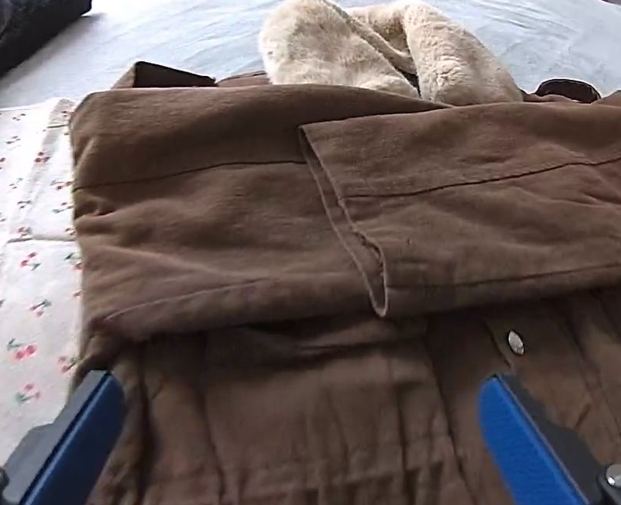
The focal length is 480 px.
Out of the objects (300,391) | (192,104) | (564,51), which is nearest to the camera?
(300,391)

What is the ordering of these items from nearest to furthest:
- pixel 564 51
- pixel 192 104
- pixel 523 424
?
pixel 523 424, pixel 192 104, pixel 564 51

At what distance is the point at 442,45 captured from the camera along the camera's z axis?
410 millimetres

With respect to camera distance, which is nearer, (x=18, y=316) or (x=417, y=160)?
(x=18, y=316)

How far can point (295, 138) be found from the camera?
1.062 ft

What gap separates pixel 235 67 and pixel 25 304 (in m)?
0.307

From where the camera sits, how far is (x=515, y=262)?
27.1 centimetres

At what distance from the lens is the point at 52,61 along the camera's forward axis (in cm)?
44.2

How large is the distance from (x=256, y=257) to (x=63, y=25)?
1.475ft

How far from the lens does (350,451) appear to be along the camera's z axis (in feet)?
0.707

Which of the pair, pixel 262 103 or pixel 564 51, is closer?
pixel 262 103

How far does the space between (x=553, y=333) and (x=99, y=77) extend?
45.6cm

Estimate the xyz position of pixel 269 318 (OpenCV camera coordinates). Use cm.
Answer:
(-2.1, 3.4, 24.2)

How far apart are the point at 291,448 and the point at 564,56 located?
0.673m

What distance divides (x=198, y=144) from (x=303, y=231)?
96mm

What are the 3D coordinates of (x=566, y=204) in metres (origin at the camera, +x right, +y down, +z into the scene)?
(0.179, -0.033, 0.298)

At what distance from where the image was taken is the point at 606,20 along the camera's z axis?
77.5 centimetres

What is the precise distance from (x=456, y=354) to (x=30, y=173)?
1.100 feet

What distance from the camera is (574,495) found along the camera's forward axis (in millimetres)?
67

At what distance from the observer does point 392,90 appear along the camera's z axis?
370 millimetres

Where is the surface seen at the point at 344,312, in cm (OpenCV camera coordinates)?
(1.8, 3.2, 25.2)

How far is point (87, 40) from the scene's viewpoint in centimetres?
47.2
